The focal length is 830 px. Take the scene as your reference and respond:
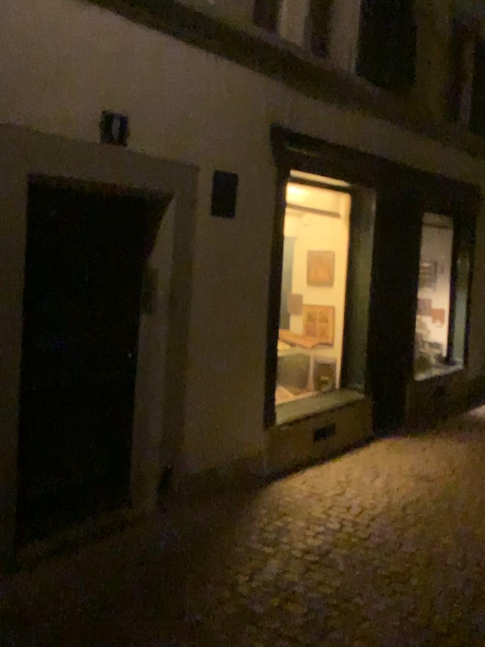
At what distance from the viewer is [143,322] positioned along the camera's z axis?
191 inches

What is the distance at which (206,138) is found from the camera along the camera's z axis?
4.86 meters

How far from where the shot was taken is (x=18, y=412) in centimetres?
411

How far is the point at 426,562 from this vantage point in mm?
4651

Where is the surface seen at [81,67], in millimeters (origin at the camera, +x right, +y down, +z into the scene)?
(-789, -1248, 3966)

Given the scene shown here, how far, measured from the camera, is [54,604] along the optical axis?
3.72 meters

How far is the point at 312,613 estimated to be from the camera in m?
3.92

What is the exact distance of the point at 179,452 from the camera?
505 centimetres

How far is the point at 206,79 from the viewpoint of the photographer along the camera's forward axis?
189 inches

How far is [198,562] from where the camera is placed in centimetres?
435
